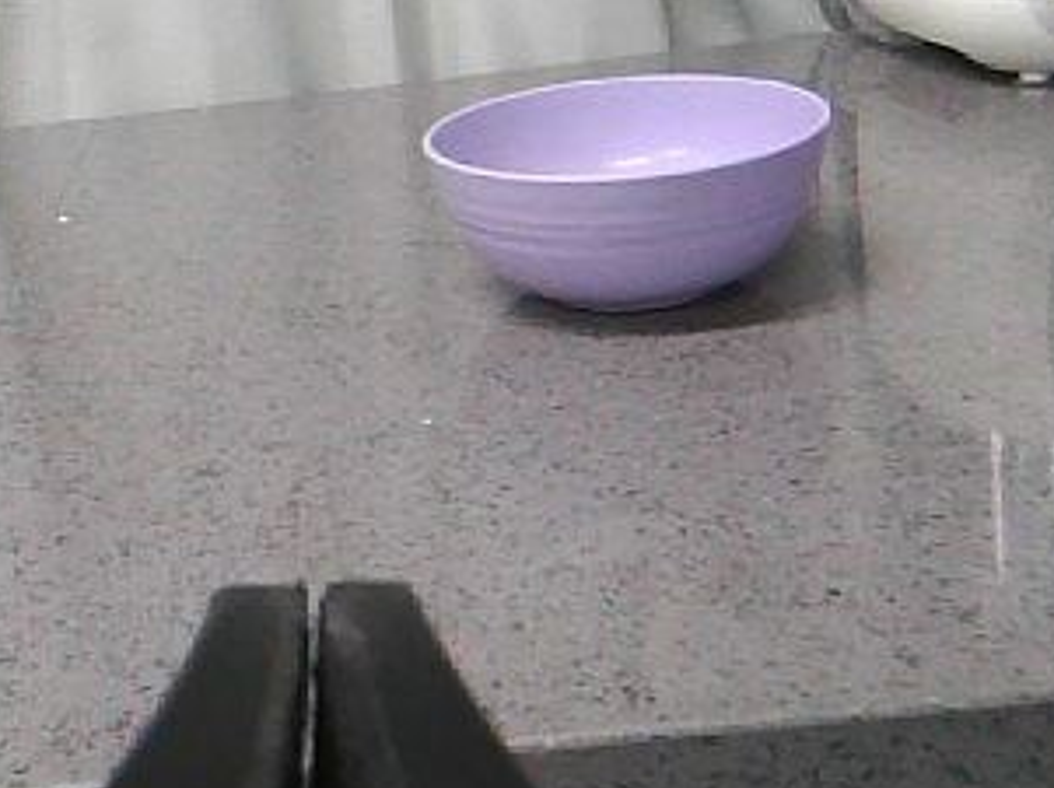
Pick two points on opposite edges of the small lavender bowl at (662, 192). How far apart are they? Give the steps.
True size ≈ 11.7 cm
Edge pixels: (442, 192), (814, 192)
Size in pixels = 814 − 442 = 372 px
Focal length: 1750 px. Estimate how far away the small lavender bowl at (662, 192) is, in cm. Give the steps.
Depth = focal length × true size ÷ size in pixels = 1750 × 11.7 ÷ 372 = 55.0 cm
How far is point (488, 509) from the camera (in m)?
0.459
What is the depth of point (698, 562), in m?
0.420
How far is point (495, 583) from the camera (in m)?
0.422
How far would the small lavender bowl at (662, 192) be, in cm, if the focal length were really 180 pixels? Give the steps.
Depth = focal length × true size ÷ size in pixels = 180 × 11.7 ÷ 372 = 5.7 cm
